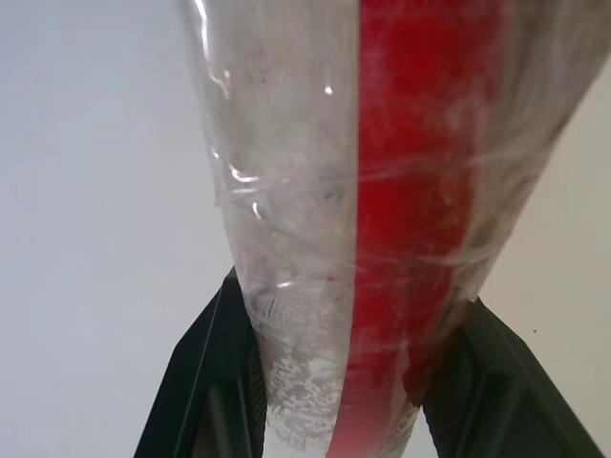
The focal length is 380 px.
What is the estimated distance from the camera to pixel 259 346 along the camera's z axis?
0.071m

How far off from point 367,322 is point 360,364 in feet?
0.033

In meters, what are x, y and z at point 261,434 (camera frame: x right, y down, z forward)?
(-0.010, 0.041, 0.075)

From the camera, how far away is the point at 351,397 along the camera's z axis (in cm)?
7.2

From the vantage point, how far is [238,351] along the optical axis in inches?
2.53

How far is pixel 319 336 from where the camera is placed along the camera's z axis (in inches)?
2.60

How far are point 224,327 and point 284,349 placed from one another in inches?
0.47

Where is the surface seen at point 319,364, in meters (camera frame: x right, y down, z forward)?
(0.002, 0.024, 0.068)

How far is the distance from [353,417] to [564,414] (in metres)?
0.036

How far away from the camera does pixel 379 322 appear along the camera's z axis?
0.063 metres

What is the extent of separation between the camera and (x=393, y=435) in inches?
3.13

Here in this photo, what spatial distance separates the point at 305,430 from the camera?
0.080 m

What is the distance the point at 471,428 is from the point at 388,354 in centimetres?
1.9

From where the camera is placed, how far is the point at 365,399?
0.072m

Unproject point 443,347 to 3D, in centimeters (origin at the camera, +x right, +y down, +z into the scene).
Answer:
(2.4, 2.1, 6.8)

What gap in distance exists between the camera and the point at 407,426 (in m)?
0.081
